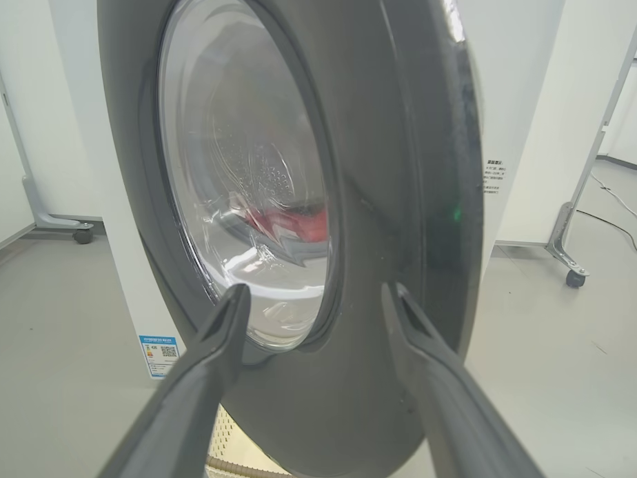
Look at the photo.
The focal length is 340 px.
1. Tell me how far it is between the point at 618,444 and the point at 542,178.
(1) 373 mm
(2) 264 mm
(3) 746 mm
(4) 527 mm
3
2. Is the separation between the point at 93,416 and the camera under 900 mm?
(1) No
(2) Yes
2
3. Camera-to-point at 542,178 range?
(1) 3171 mm
(2) 1047 mm
(3) 1822 mm
2
4. in the picture how much farther away the point at 525,241 is than the point at 618,444
(1) 575 mm
(2) 1228 mm
1
5. Nearer to camera: the point at 533,63, or the point at 76,223?
(1) the point at 76,223
(2) the point at 533,63
2
